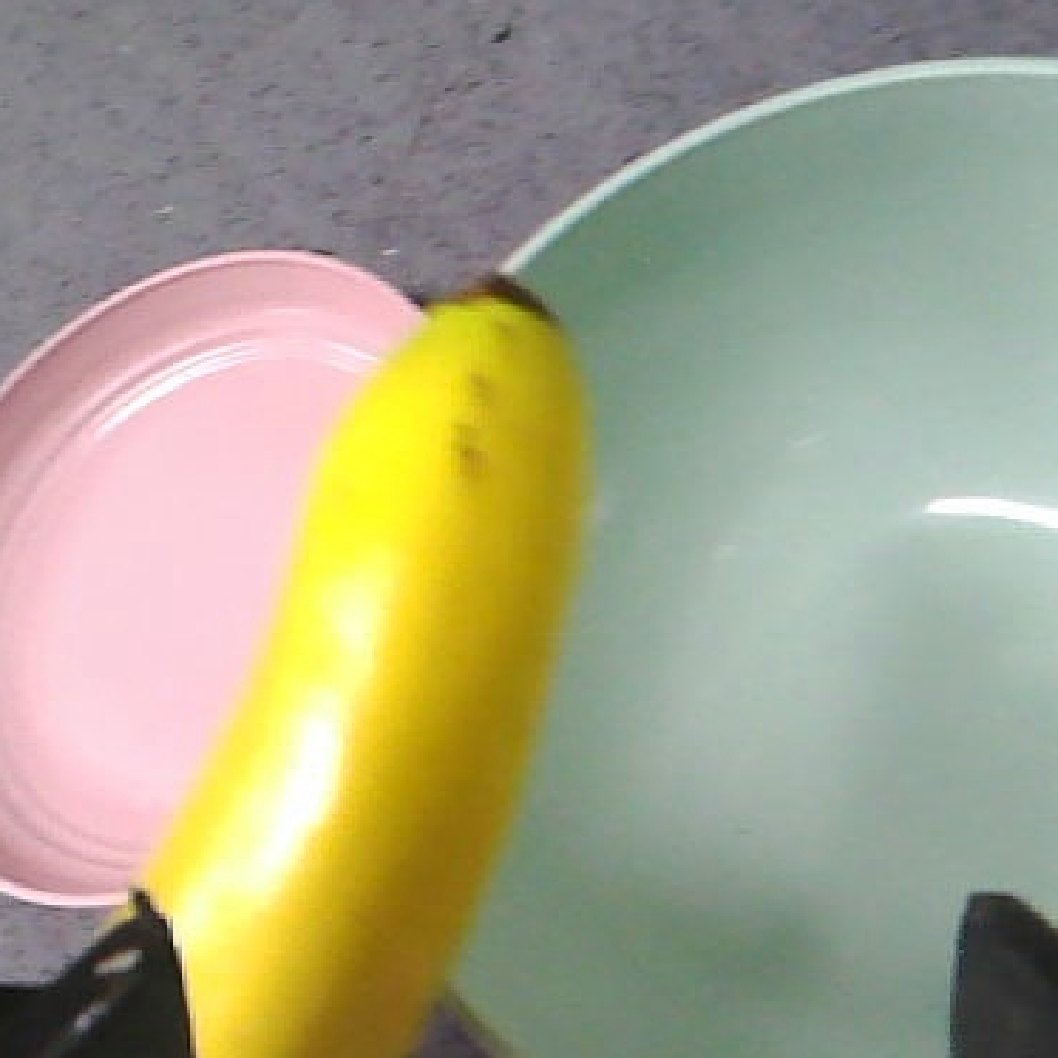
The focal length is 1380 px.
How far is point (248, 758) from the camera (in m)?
0.18
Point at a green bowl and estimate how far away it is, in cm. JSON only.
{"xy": [1019, 563], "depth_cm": 29.9}
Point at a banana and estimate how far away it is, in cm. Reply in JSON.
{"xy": [319, 866], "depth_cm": 17.7}
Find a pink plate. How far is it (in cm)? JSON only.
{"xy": [86, 577], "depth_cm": 42.8}
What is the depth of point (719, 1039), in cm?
25.6
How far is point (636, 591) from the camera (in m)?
0.32
